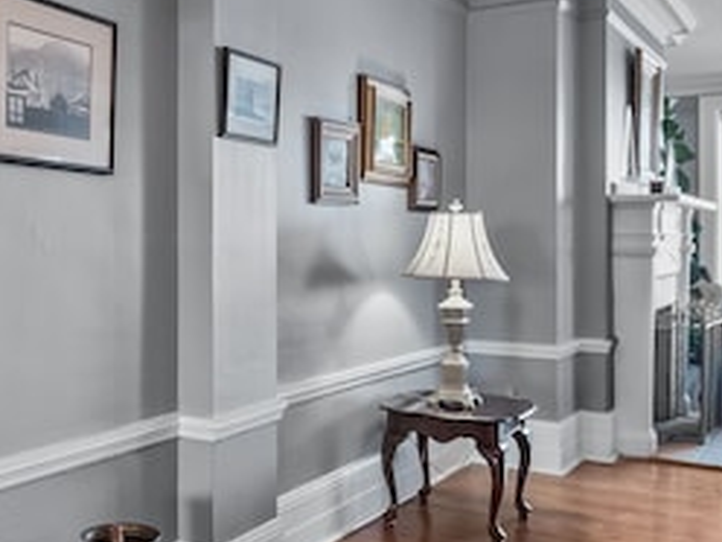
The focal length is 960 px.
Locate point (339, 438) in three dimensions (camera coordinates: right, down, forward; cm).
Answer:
(-10, 66, 389)

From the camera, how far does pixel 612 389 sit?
543 cm

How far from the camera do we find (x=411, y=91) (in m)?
4.49

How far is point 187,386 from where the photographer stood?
2761mm

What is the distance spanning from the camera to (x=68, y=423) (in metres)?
2.35

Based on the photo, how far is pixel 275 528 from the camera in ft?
10.1

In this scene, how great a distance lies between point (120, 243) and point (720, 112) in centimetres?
761

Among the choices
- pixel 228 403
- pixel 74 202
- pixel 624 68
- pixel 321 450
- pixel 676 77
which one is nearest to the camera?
pixel 74 202

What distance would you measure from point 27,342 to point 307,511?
168 cm

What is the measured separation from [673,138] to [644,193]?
150 cm

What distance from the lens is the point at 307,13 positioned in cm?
364

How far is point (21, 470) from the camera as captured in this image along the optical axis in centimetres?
217

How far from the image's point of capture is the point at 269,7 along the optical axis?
297 centimetres

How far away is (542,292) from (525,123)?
0.83 metres

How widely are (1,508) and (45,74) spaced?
3.40 ft

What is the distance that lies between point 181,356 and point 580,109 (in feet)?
10.5

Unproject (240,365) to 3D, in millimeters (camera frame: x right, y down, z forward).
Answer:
(-367, 284, 2861)

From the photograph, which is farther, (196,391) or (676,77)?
(676,77)

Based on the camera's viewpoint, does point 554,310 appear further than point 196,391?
Yes

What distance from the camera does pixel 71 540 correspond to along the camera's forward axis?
2368 millimetres

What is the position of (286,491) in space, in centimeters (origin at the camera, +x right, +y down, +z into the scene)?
(-28, 80, 350)

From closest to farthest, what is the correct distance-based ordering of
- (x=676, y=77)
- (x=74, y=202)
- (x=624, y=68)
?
1. (x=74, y=202)
2. (x=624, y=68)
3. (x=676, y=77)

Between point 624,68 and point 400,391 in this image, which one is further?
point 624,68
